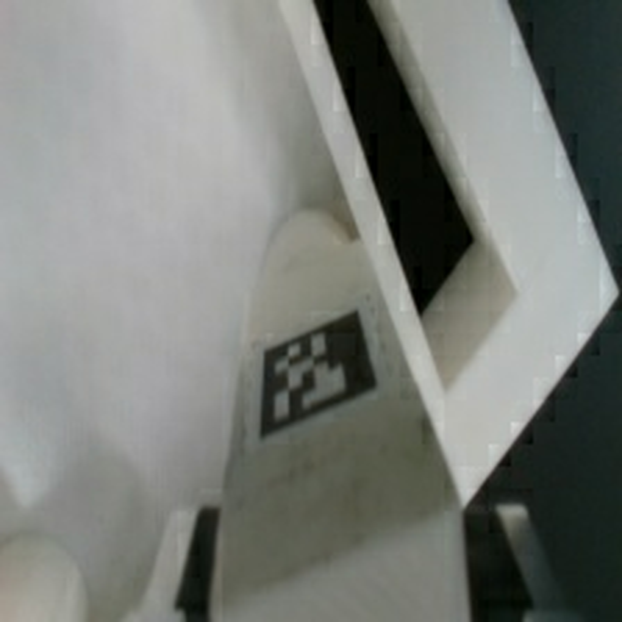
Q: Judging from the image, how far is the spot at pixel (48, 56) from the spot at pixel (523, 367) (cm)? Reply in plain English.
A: The distance of the spot at pixel (48, 56) from the spot at pixel (523, 367) is about 14.1 centimeters.
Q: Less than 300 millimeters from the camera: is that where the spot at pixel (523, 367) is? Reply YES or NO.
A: YES
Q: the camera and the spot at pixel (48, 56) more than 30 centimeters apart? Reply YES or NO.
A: NO
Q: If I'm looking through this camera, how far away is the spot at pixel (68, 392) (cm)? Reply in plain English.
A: The camera is separated from the spot at pixel (68, 392) by 14.2 centimeters.
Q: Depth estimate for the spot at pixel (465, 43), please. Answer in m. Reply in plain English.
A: The camera sees the spot at pixel (465, 43) at a depth of 0.105 meters.
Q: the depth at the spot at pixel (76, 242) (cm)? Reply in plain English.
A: The depth of the spot at pixel (76, 242) is 13.3 centimeters.
